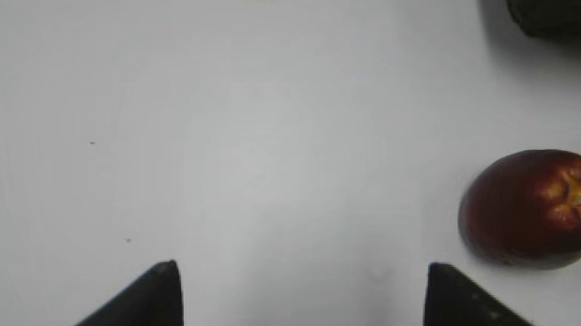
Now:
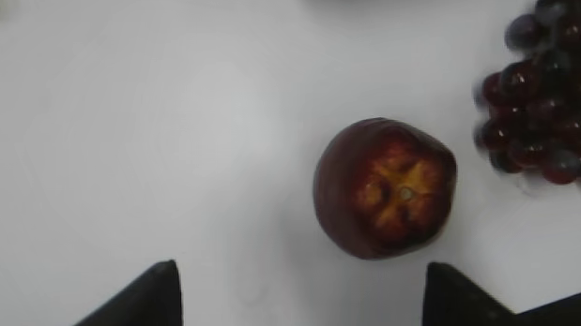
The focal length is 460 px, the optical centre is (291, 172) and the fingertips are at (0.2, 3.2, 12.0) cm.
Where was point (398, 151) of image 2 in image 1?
[579, 165]
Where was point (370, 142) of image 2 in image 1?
[552, 155]
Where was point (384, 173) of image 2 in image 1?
[566, 178]
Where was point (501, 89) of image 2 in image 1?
out of view
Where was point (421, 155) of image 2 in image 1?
out of view
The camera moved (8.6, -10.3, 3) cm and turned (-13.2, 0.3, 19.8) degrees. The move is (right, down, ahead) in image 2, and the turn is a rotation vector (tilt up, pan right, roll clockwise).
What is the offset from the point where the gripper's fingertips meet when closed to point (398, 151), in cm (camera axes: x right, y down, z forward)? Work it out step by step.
Match in image 1: (579, 165)
Lens distortion: small
Without the rotation = (579, 165) rotated by (13.2, -0.3, -19.8) degrees = (553, -45)
Parallax in y = -45 − 151 = -196 px
Pixels from centre = -45 − 172 = -217 px
Depth = (focal length × move down − pixels from centre × move ahead) / parallax = (460 × (-10.3) − (-217) × 3) / (-196) = (-4738 − (-651)) / (-196) = -4087 / (-196) = 20.9 cm
Right of the camera = (x − centre x) × depth / focal length = (398 − 291) × 20.9 / 460 = 4.9 cm
Down from the camera = (y − centre y) × depth / focal length = (151 − 172) × 20.9 / 460 = -1.0 cm
From the fingertips = (right, down, depth) − fingertips = (4.9, -1.0, 20.9) − (0.2, 3.2, 12.0) = (4.7, -4.2, 8.9) cm
Between the fingers? no
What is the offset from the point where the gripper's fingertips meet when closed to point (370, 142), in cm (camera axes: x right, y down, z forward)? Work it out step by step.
Match in image 1: (552, 155)
Lens distortion: small
Without the rotation = (552, 155) rotated by (13.2, -0.3, -19.8) degrees = (523, -46)
Parallax in y = -46 − 142 = -188 px
Pixels from centre = -46 − 172 = -218 px
Depth = (focal length × move down − pixels from centre × move ahead) / parallax = (460 × (-10.3) − (-218) × 3) / (-188) = (-4738 − (-654)) / (-188) = -4084 / (-188) = 21.7 cm
Right of the camera = (x − centre x) × depth / focal length = (370 − 291) × 21.7 / 460 = 3.7 cm
Down from the camera = (y − centre y) × depth / focal length = (142 − 172) × 21.7 / 460 = -1.4 cm
From the fingertips = (right, down, depth) − fingertips = (3.7, -1.4, 21.7) − (0.2, 3.2, 12.0) = (3.5, -4.6, 9.7) cm
Between the fingers? no
